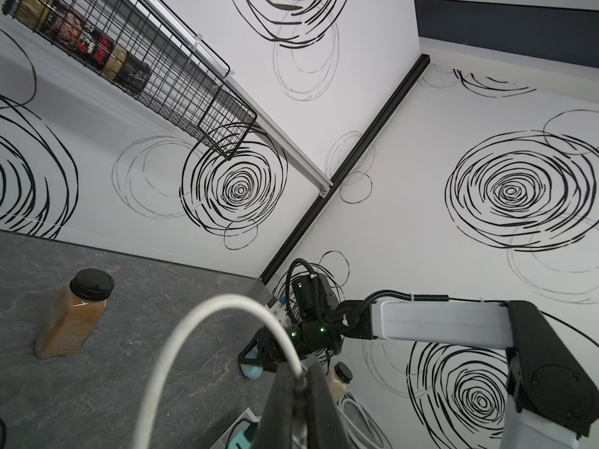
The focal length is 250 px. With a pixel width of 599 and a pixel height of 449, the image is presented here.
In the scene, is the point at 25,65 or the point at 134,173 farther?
the point at 134,173

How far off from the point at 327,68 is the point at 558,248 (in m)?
0.686

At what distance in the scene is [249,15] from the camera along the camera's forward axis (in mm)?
498

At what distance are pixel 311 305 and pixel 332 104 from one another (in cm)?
55.3

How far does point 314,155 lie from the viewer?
81.1cm

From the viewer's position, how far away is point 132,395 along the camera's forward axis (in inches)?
13.31

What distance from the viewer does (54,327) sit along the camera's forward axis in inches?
11.66

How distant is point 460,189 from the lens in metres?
0.722

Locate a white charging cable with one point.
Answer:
(213,303)

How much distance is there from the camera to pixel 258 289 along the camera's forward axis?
853mm

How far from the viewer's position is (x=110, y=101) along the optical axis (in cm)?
44.9

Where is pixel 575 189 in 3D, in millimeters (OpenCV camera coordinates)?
(645, -77, 592)

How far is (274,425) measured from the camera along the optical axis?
0.063m

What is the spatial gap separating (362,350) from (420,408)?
0.184 m

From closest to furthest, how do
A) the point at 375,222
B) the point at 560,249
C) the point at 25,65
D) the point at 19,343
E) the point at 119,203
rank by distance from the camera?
the point at 19,343
the point at 25,65
the point at 119,203
the point at 560,249
the point at 375,222

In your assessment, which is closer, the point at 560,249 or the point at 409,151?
the point at 560,249

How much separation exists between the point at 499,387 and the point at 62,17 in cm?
92.0

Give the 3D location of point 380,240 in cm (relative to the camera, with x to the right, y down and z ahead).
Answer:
(25.6, 4.7, 80.2)
